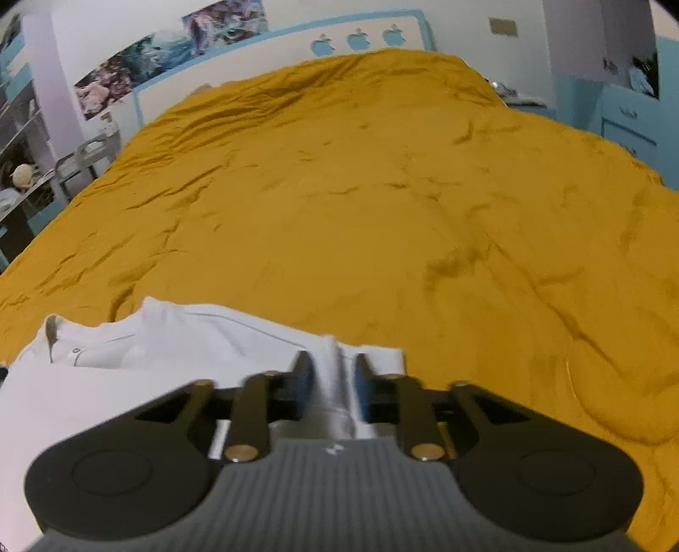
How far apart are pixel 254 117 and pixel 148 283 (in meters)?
1.011

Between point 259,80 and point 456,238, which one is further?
point 259,80

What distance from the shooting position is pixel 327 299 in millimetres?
208

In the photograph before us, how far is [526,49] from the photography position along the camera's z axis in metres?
1.070

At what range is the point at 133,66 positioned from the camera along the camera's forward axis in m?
1.239

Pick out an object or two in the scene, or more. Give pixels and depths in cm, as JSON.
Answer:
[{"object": "white headboard", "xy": [361, 40], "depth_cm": 118.9}]

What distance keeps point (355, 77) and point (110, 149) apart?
58.54 inches

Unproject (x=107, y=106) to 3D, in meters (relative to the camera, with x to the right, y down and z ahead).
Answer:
(-1.492, -1.158, 1.361)

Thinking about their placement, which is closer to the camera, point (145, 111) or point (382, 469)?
point (382, 469)

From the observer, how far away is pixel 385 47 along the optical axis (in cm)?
119.7

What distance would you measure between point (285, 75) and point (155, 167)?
2.052 feet

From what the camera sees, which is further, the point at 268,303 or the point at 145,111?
the point at 145,111

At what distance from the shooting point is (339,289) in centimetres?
21.2

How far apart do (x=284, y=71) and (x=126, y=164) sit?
76.7 centimetres

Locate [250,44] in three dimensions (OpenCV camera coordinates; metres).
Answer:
(-0.465, -1.238, 1.220)

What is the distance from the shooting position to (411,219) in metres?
0.262

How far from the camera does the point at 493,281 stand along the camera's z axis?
192mm

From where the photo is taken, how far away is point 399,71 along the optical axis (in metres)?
1.018
